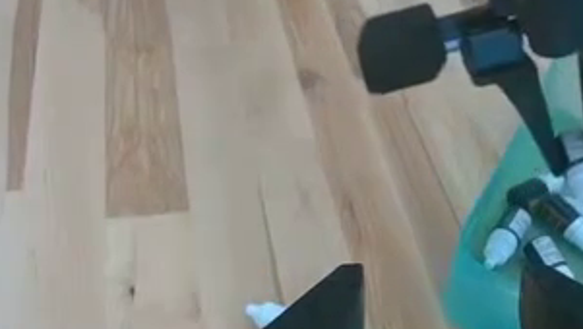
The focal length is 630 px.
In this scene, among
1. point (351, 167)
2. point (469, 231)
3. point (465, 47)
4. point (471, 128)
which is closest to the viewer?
point (465, 47)

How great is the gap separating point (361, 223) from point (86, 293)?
15.9 cm

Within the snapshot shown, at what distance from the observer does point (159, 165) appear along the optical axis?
40.6cm

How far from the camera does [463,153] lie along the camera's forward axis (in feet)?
1.451

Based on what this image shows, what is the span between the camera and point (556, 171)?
315mm

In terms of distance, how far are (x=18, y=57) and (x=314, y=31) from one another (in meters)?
0.217

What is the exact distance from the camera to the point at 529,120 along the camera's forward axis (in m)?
0.300

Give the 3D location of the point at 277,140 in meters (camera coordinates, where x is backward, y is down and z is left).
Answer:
(-0.432, -0.016, 0.008)

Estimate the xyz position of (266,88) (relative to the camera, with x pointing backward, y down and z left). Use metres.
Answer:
(-0.469, -0.056, 0.017)

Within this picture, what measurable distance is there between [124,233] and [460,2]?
1.256 feet

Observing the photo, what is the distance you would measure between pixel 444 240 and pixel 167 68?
0.766ft

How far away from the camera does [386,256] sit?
0.375 m

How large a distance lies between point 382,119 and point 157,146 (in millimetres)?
158

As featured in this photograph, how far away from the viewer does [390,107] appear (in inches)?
18.45

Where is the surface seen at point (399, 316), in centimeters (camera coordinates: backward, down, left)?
(-34.7, 8.6, -6.1)

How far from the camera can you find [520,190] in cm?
40.1

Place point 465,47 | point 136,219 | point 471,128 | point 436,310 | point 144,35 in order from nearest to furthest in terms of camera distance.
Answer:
point 465,47 < point 436,310 < point 136,219 < point 471,128 < point 144,35

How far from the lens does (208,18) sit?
518mm

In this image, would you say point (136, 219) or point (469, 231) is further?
point (136, 219)

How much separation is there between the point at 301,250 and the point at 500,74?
157mm

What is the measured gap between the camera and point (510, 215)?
1.257 ft

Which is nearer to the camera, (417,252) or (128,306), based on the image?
(128,306)

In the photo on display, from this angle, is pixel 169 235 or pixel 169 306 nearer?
pixel 169 306
